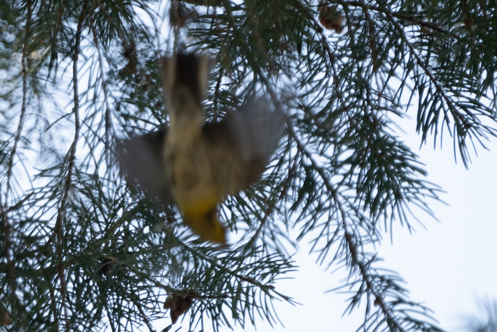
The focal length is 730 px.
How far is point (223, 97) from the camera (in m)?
0.570
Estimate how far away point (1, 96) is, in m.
0.681
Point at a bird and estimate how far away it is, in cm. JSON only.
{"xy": [201, 148], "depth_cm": 47.5}
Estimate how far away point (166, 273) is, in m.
0.535
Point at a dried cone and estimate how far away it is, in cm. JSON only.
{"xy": [178, 305], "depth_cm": 52.0}
